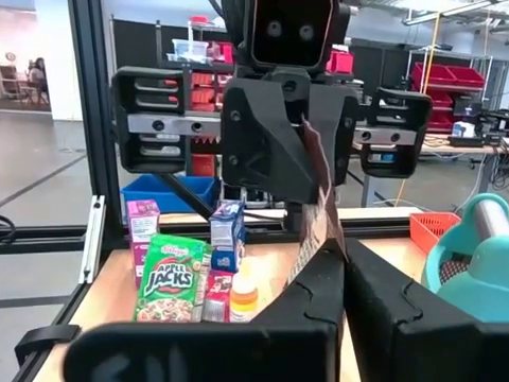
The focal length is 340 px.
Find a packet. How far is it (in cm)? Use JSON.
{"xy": [173, 261], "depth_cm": 43.2}
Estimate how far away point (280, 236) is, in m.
0.710
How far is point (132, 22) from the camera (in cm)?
409.4
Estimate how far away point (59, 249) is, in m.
0.613
